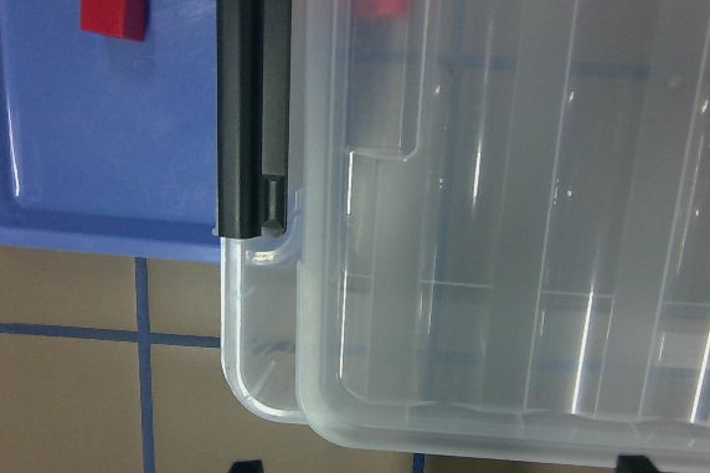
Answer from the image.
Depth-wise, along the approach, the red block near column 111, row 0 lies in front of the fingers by 25.8 centimetres.
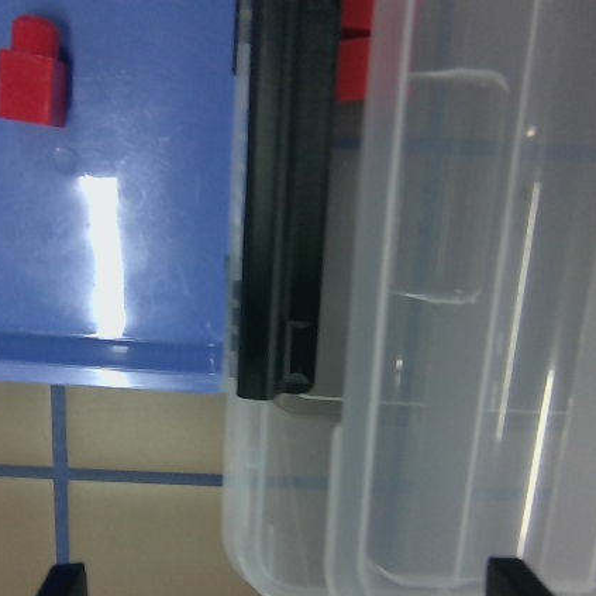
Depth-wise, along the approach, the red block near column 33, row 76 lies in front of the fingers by 22.1 centimetres.
